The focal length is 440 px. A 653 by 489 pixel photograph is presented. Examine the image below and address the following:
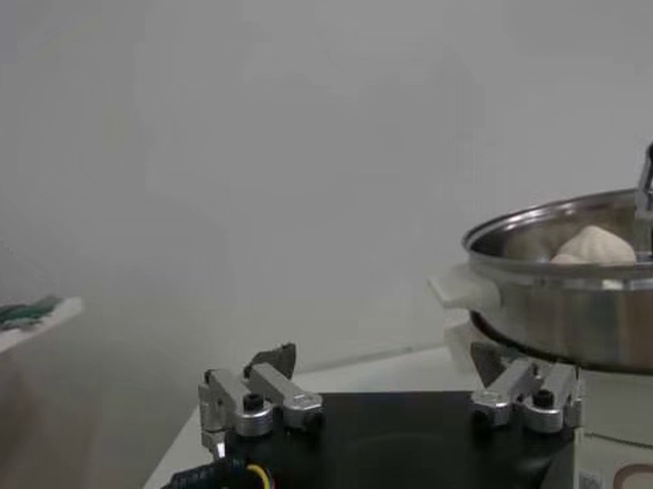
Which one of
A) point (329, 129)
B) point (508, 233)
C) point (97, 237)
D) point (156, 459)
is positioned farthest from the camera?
point (156, 459)

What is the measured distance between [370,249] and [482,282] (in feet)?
1.16

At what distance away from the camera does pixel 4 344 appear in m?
0.51

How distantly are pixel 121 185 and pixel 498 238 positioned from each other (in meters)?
0.56

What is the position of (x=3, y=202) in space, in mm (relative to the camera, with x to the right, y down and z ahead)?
(-500, -65, 716)

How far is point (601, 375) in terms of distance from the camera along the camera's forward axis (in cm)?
26.9

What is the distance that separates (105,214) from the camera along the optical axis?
707 mm

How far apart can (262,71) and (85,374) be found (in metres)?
0.58

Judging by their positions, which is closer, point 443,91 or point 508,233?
point 508,233

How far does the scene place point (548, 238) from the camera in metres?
0.47

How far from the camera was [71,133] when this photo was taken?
2.251ft

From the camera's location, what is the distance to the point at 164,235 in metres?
0.71

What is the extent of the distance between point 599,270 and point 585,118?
1.548 ft

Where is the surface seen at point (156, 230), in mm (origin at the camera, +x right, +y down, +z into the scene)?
(-265, -22, 706)

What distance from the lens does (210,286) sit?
2.354 ft

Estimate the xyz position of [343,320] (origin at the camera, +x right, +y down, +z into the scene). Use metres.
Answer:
(0.029, 0.125, 0.713)

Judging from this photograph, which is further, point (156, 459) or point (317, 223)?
point (156, 459)

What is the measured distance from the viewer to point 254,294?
0.71m

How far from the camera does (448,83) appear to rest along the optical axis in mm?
627

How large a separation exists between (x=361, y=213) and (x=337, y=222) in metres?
0.04

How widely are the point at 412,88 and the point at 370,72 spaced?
0.07 meters

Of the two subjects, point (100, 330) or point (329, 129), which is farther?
point (100, 330)

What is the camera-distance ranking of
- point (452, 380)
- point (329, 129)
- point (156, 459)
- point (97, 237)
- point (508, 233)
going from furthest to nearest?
point (156, 459) > point (97, 237) > point (329, 129) > point (452, 380) > point (508, 233)
